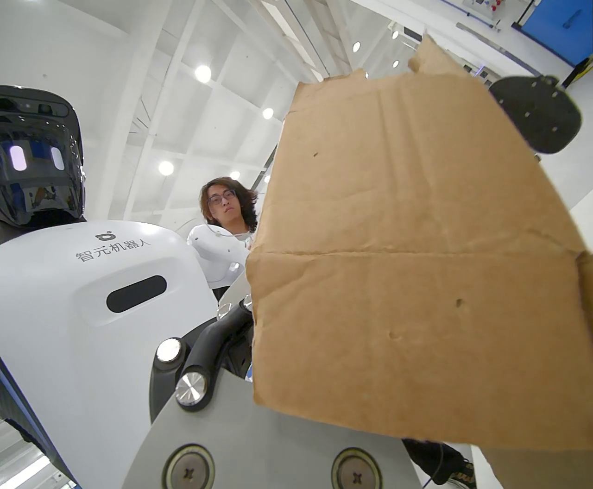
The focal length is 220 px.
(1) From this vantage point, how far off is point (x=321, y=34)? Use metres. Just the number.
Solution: 3.630
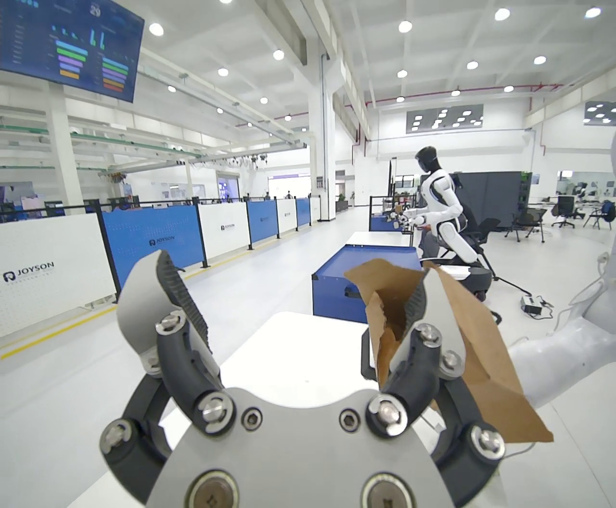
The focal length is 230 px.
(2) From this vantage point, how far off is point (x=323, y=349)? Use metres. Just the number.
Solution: 0.657
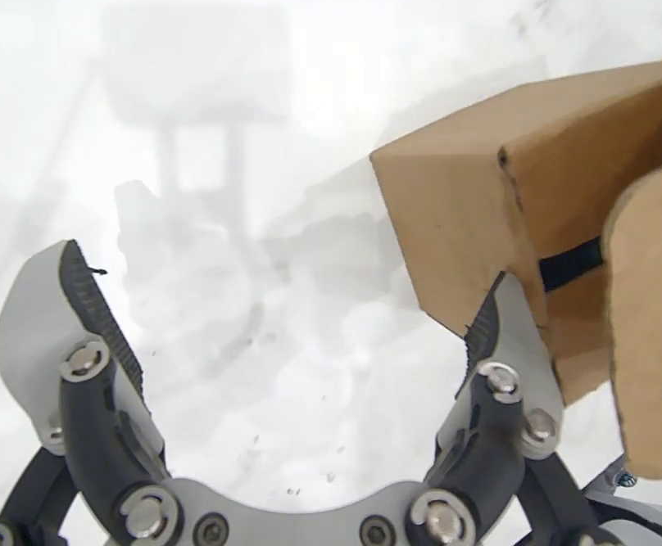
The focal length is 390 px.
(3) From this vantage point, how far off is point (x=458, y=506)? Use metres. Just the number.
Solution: 0.062
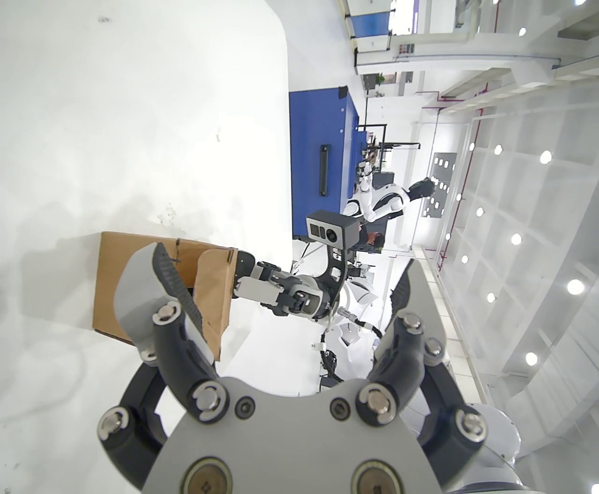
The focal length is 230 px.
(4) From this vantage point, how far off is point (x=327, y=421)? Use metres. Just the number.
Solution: 0.056
